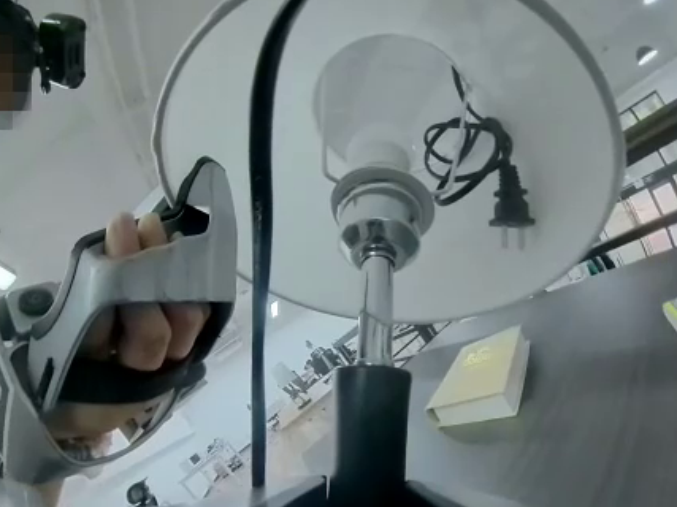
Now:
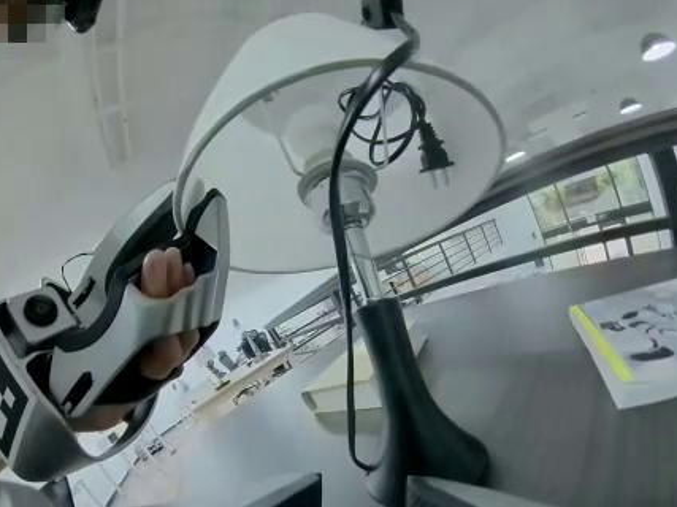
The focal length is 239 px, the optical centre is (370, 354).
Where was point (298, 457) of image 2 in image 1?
[438, 469]
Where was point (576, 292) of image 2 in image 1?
[656, 284]
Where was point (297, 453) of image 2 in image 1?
[434, 466]
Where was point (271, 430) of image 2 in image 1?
hidden
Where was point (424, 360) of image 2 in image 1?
[534, 366]
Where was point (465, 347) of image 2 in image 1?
[572, 352]
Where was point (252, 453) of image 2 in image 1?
hidden
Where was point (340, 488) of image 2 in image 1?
[497, 492]
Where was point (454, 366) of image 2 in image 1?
[568, 372]
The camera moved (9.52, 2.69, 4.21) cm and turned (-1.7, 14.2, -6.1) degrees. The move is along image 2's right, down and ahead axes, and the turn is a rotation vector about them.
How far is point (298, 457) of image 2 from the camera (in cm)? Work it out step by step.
Match in image 1: (438, 469)
Lens distortion: too large to triangulate
Depth by eye ≈ 30.3 cm
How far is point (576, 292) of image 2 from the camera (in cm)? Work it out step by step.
Match in image 1: (656, 284)
Lens distortion: too large to triangulate
Depth by eye ≈ 32.2 cm
